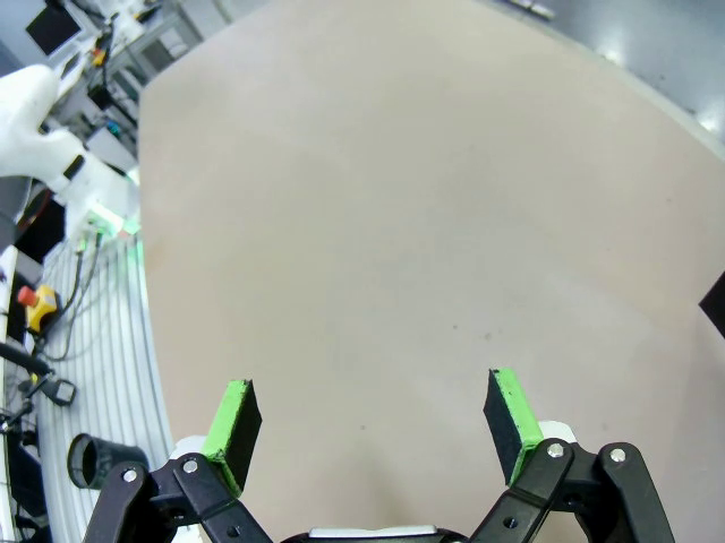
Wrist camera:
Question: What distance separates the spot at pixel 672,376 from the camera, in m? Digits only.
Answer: 0.23

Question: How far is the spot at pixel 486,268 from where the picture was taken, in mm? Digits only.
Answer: 325

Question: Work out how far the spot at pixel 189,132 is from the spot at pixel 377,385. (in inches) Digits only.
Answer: 20

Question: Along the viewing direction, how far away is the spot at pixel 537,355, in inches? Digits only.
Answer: 11

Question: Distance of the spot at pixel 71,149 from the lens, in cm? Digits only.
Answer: 64

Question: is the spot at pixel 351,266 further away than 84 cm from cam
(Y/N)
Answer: N

